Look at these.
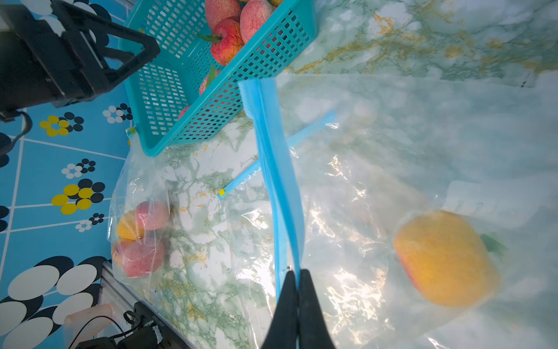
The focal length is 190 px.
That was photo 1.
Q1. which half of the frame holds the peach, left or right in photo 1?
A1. left

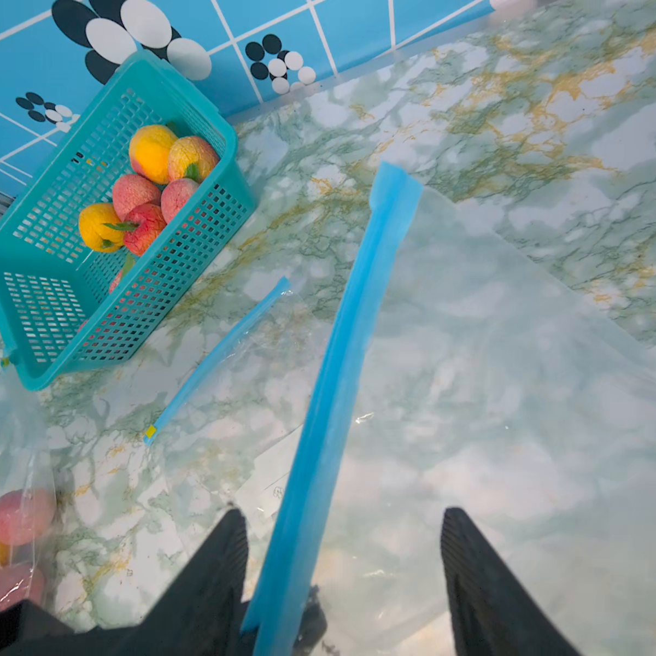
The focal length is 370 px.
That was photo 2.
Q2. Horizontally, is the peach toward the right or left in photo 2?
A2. left

